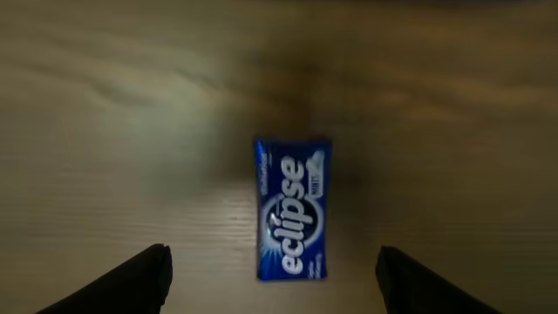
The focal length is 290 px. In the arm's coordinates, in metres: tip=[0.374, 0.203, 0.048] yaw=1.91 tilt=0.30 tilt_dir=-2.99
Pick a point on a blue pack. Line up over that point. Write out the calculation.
Blue pack: at (291, 160)
Going straight down, the gripper lands at: (274, 207)
Error right in the picture ≈ 0.007 m
Error up in the picture ≈ 0.023 m
Picture right, in the arm's axes = (cos(yaw), sin(yaw)) = (cos(1.91), sin(1.91)) = (-0.333, 0.943)
Picture up, in the arm's axes = (-sin(yaw), cos(yaw)) = (-0.943, -0.333)
Move = error right × picture right + error up × picture up = 0.007 × (-0.333, 0.943) + 0.023 × (-0.943, -0.333) = (-0.024, -0.001) m
Goal = tip + move = (0.374, 0.203) + (-0.024, -0.001) = (0.350, 0.202) m
Distance to move = √((-0.024)² + (-0.001)²) = 0.024 m
Lined up before the move (within 0.02 m)? 0.024 ≥ 0.02, so no
